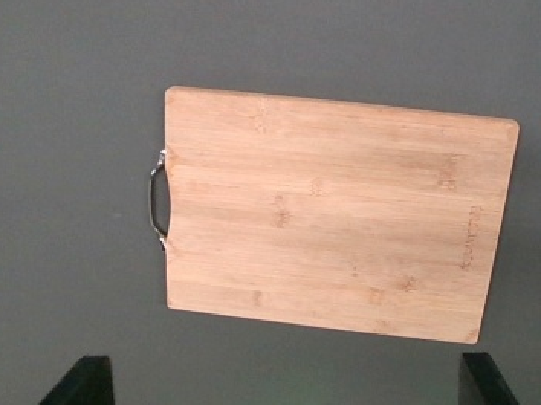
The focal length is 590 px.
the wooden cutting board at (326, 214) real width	324mm.
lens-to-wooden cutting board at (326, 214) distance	583mm.
